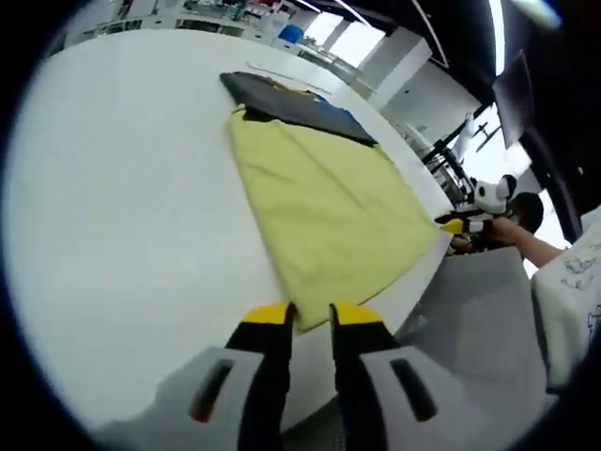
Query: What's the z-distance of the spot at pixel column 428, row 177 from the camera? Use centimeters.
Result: 67
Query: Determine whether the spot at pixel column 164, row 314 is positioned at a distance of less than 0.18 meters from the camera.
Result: Yes.
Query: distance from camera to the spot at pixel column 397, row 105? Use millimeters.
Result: 4257
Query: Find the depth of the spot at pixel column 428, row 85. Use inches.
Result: 139
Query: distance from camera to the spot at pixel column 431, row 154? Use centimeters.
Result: 91
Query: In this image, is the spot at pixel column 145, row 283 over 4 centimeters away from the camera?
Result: Yes.
